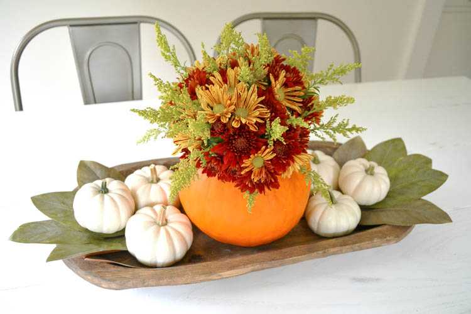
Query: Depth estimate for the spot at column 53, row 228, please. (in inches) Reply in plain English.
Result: The camera is 34.9 inches from the spot at column 53, row 228.
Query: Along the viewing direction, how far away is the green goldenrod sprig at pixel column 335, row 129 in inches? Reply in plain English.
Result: It's 32.1 inches away.
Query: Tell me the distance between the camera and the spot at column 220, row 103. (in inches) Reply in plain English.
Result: It's roughly 29.5 inches from the lens.
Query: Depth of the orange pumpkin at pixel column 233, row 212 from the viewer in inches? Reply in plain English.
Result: 33.0 inches.
